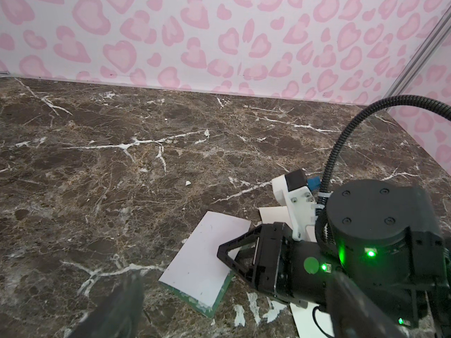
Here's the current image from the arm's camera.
The letter at 203,261 — left of the gripper or not?
Options: Yes | No
Yes
The letter at 203,261 — how far ahead of the fingertips along the approach axis?
Options: 1529 mm | 178 mm | 746 mm | 364 mm
178 mm
